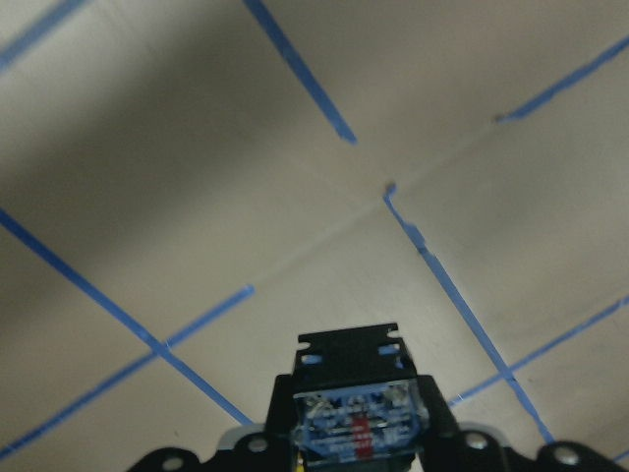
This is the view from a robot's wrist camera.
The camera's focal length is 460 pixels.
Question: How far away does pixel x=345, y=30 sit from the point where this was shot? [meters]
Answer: 0.313 m

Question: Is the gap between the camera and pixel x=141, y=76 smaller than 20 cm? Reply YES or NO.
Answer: NO

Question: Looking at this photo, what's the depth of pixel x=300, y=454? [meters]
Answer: 0.135 m

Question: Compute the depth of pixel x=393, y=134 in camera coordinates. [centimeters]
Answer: 34.8 cm

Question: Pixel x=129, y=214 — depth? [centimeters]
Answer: 34.7 cm

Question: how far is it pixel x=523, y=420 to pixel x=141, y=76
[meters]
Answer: 0.511 m

